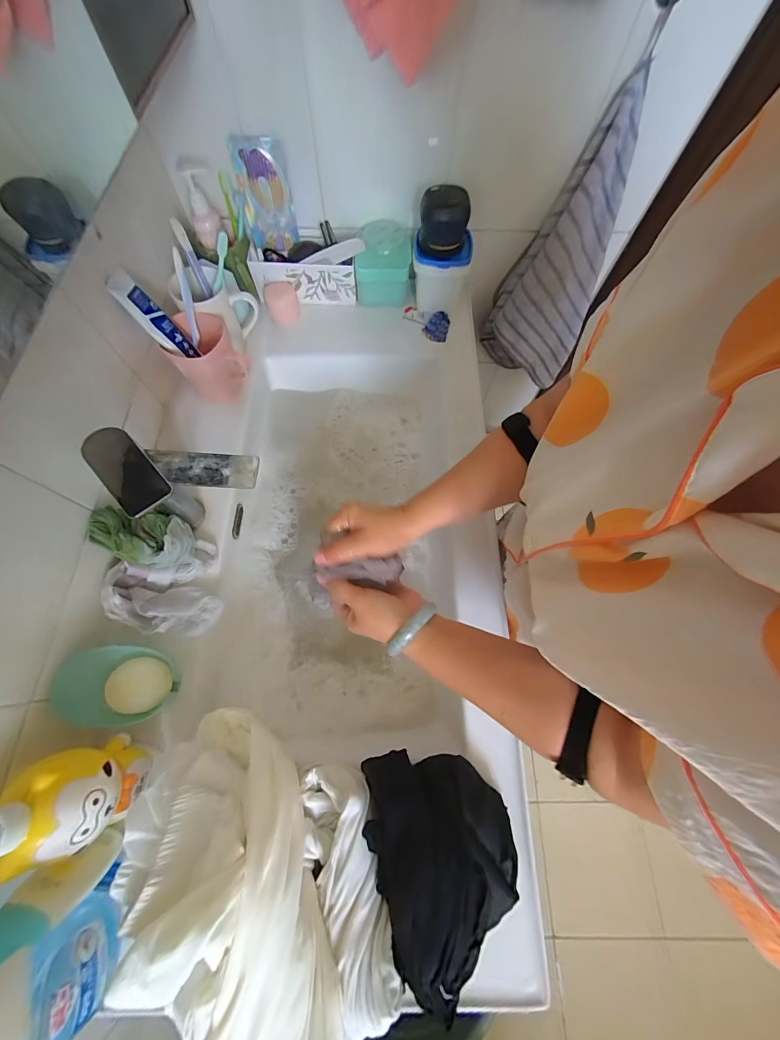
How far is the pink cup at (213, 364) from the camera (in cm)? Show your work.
Edges: (173, 316), (241, 392)
True size ≈ 15.8 cm
Apparent size = √((241 - 173)² + (392 - 316)²) = 102 px
Focal length ≈ 350 px
Depth = focal length · true size / apparent size = 350 · 15.8 / 102 = 54.2 cm
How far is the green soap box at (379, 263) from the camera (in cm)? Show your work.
Edges: (382, 219), (382, 306)
True size ≈ 15.7 cm
Apparent size = 306 - 219 = 87 px
Depth = focal length · true size / apparent size = 350 · 15.7 / 87 = 63.2 cm
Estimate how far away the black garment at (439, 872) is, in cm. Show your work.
Edges: (383, 754), (448, 1029)
True size ≈ 26.9 cm
Apparent size = √((448 - 383)² + (1029 - 754)²) = 283 px
Depth = focal length · true size / apparent size = 350 · 26.9 / 283 = 33.3 cm
